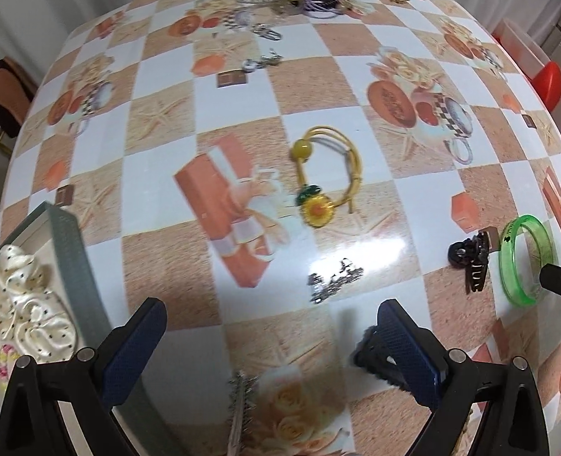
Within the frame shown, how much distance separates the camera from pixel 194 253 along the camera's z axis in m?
0.153

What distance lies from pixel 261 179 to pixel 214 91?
0.093m

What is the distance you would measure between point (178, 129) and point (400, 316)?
0.620ft

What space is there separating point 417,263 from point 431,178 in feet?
0.213

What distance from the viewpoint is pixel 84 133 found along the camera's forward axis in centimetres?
18.1

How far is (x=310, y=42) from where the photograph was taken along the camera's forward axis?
20.4 cm

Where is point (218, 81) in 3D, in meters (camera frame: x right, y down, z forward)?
(-0.052, -0.126, 0.190)

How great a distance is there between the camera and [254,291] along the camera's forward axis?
14.7 centimetres

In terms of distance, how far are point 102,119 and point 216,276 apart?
0.615 ft

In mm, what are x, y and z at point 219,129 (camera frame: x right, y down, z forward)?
(-45, -73, 176)

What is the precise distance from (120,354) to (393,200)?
170 millimetres

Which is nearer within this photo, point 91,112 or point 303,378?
point 303,378

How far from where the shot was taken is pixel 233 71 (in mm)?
193

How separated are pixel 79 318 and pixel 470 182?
290mm

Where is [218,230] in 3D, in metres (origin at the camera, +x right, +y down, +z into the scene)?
(-0.039, 0.001, 0.157)

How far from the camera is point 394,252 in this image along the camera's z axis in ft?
0.497

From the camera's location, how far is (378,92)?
0.608 ft

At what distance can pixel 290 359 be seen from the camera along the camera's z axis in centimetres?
13.6

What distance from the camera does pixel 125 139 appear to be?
177mm

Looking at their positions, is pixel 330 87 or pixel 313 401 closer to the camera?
pixel 313 401

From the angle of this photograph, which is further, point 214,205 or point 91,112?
point 91,112
